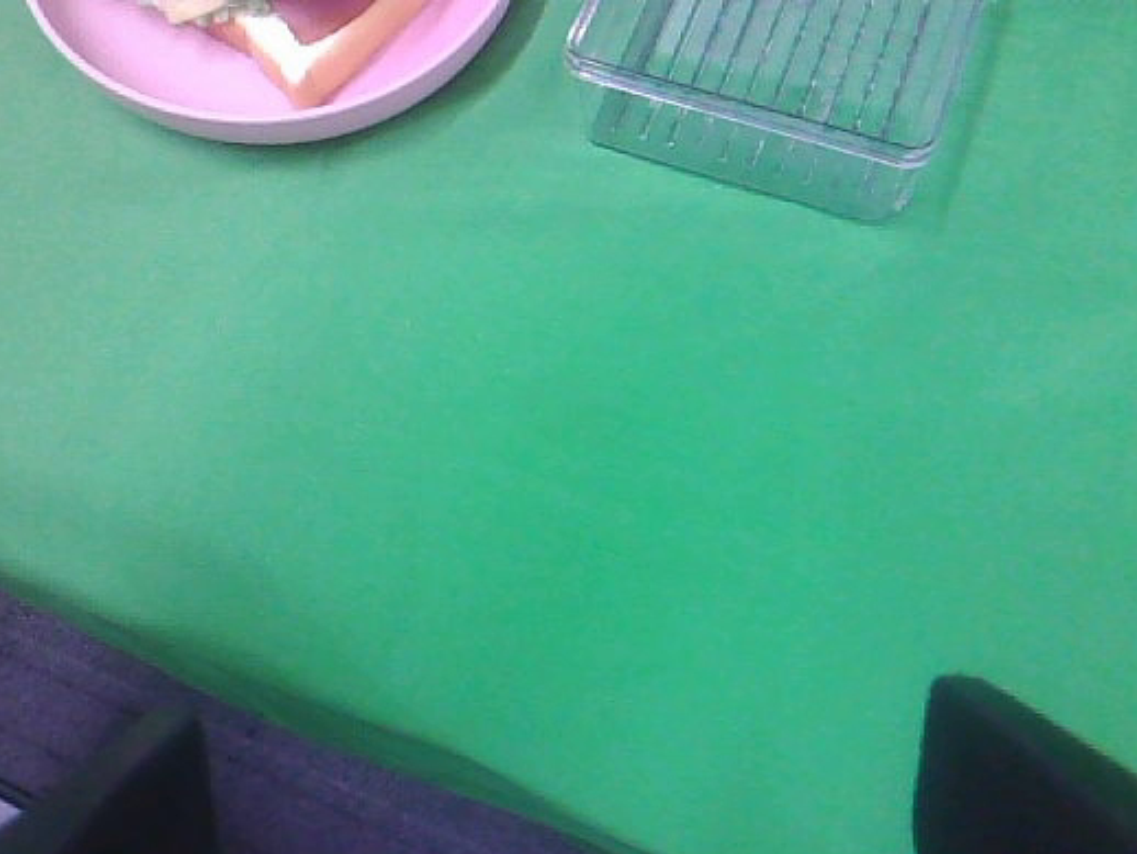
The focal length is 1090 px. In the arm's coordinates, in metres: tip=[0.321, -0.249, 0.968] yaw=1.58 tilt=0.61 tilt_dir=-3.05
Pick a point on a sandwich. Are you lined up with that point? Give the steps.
Sandwich: pixel (310, 42)
Spot straight below the gripper: (568, 768)
Error right in the picture ≈ -0.098 m
Error up in the picture ≈ 0.268 m
Picture right, in the arm's axes = (cos(yaw), sin(yaw)) = (cos(1.58), sin(1.58)) = (-0.009, 1.000)
Picture up, in the arm's axes = (-sin(yaw), cos(yaw)) = (-1.000, -0.009)
Move = error right × picture right + error up × picture up = -0.098 × (-0.009, 1.000) + 0.268 × (-1.000, -0.009) = (-0.267, -0.100) m
New position = tip + move = (0.321, -0.249) + (-0.267, -0.100) = (0.054, -0.349) m
Distance to move = √((-0.267)² + (-0.100)²) = 0.285 m
Lined up (within 0.02 m)? 0.285 ≥ 0.02, so no
